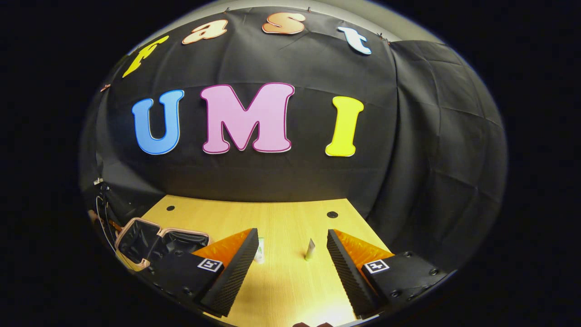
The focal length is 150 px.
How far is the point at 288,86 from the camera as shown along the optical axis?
486 millimetres

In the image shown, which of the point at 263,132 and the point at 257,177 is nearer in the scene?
the point at 263,132

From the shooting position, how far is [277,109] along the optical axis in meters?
0.51

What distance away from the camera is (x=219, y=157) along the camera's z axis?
55.3 centimetres

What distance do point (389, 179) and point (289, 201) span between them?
0.62 m

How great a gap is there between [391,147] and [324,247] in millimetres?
703

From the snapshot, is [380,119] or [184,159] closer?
[184,159]

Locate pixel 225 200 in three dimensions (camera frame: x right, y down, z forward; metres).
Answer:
(-0.340, 0.195, 0.676)

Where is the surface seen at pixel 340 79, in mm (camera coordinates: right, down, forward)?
(218, -444, 508)

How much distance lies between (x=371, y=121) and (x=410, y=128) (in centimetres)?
28.1

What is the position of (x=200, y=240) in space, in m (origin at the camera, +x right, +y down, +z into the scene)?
(-0.316, 0.290, 0.368)

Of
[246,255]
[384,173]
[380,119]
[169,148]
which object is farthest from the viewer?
[384,173]

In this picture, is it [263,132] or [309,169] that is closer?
[263,132]

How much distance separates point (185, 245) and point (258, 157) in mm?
510

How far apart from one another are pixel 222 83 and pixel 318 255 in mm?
799

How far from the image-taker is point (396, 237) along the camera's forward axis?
2.230 ft

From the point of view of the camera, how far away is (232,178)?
0.61m

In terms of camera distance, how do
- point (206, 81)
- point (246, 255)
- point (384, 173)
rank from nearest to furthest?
1. point (246, 255)
2. point (206, 81)
3. point (384, 173)

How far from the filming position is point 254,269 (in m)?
0.33

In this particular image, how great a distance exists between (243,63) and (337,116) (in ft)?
1.58

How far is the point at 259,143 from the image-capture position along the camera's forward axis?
55.4cm

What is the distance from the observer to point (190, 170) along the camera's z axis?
0.55 metres

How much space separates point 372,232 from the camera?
0.50m
